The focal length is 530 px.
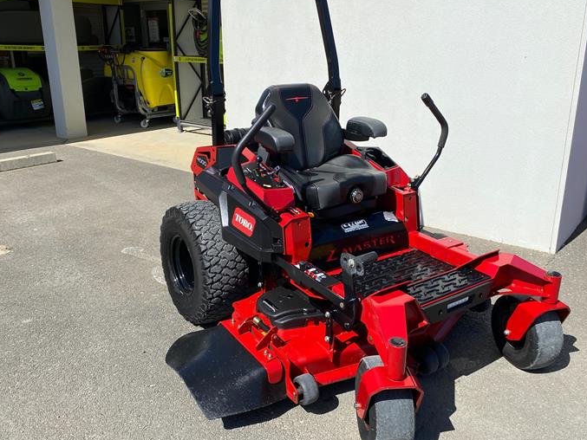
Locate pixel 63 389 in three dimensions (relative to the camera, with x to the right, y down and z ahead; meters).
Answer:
(-1.22, 0.90, 2.86)

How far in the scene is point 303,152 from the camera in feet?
11.5

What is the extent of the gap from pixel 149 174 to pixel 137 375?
15.7ft

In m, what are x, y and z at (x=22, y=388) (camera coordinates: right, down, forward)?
(-1.44, 0.90, 2.88)

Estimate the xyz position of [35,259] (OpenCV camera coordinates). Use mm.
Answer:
(-2172, 330, 4520)

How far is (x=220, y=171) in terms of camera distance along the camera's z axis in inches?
138

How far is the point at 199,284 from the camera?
3.23 metres

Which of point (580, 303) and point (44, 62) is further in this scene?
point (44, 62)

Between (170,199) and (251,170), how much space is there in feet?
10.8

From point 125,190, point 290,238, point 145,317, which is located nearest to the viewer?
point 290,238

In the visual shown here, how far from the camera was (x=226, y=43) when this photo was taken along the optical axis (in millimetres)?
6601

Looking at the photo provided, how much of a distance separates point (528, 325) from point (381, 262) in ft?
2.89

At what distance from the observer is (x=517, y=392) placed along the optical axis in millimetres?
2835

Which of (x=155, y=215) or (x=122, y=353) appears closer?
(x=122, y=353)

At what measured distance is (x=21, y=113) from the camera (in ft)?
34.8

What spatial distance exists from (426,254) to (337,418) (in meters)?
1.20

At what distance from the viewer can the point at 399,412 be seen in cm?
221

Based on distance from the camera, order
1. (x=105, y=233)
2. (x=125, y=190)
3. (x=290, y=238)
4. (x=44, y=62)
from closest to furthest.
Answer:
(x=290, y=238)
(x=105, y=233)
(x=125, y=190)
(x=44, y=62)

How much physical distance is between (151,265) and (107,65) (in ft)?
27.7

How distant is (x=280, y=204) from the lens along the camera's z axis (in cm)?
297

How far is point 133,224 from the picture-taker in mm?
5396

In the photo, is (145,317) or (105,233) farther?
(105,233)

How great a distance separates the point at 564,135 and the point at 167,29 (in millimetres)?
10026
